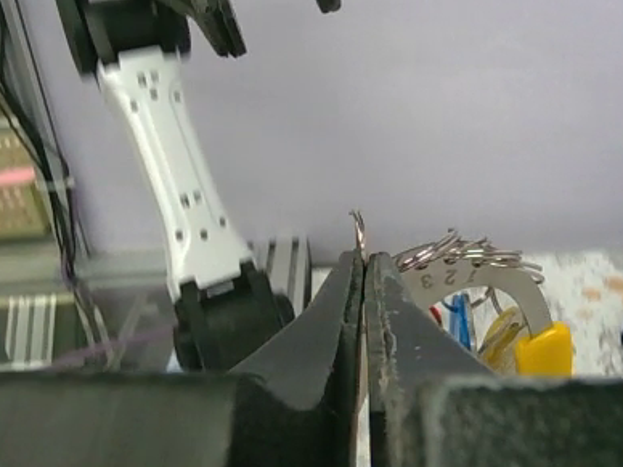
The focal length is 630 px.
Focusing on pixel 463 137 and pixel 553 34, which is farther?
pixel 463 137

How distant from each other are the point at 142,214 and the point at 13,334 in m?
0.20

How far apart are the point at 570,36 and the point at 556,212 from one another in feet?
0.76

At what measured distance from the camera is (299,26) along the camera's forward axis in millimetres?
701

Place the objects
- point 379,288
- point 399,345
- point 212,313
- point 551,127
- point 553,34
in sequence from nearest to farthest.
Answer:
point 399,345 < point 379,288 < point 212,313 < point 553,34 < point 551,127

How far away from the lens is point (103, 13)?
0.49 metres

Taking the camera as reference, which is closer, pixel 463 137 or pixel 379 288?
pixel 379 288

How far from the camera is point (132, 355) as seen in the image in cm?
69.7

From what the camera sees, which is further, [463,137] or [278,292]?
[463,137]

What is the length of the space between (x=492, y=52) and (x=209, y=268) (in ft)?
1.42

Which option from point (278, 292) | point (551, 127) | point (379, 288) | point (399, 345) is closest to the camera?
point (399, 345)

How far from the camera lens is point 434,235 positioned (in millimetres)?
828

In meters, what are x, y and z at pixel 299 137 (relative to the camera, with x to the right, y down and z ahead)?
(-0.014, -0.118, 0.768)

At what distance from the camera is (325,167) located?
0.79 meters

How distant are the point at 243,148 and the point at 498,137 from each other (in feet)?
1.03

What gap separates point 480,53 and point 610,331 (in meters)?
0.34

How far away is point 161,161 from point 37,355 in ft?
1.31

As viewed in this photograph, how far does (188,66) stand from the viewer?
0.73 meters

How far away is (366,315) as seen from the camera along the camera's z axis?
0.347 ft

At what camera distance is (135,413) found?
0.115ft

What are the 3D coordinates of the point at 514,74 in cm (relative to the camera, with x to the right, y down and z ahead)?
(24.1, -18.9, 71.7)

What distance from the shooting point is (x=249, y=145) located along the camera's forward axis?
0.78 metres

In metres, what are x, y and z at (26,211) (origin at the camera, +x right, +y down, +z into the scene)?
(-0.386, -0.032, 0.890)
